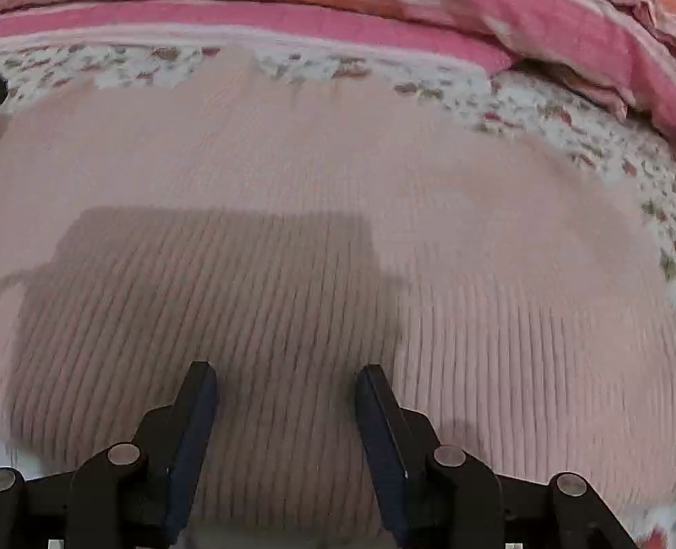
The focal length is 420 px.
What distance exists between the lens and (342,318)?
142mm

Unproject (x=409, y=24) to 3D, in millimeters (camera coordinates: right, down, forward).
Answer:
(86, -273, 402)

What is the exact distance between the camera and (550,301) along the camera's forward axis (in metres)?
0.160

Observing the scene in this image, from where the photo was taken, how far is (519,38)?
1.234ft

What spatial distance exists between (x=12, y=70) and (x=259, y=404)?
0.418 meters

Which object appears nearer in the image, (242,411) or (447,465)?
(447,465)

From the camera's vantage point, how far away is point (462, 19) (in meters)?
0.384

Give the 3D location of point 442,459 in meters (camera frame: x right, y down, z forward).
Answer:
(0.022, 0.038, 0.079)

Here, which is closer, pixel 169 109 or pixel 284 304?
pixel 284 304

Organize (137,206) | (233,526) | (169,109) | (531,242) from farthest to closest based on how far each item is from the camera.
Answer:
(169,109) → (531,242) → (137,206) → (233,526)

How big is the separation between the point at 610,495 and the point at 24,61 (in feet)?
1.810

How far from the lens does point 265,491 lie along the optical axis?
0.344 ft

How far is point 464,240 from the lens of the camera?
0.584ft

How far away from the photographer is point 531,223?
19.5cm

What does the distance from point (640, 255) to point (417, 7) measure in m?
0.338

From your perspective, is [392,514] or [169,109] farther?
[169,109]

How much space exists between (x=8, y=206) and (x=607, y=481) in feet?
0.919

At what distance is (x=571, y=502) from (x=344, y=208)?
0.142 meters

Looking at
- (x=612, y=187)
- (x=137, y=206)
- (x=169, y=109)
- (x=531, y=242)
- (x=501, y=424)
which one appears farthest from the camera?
(x=612, y=187)

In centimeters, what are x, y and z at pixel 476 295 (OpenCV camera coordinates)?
(5.4, 0.8, 15.7)

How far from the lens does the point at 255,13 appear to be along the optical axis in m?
0.377

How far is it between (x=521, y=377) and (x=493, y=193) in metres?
0.105

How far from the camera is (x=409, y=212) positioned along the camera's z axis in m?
0.185
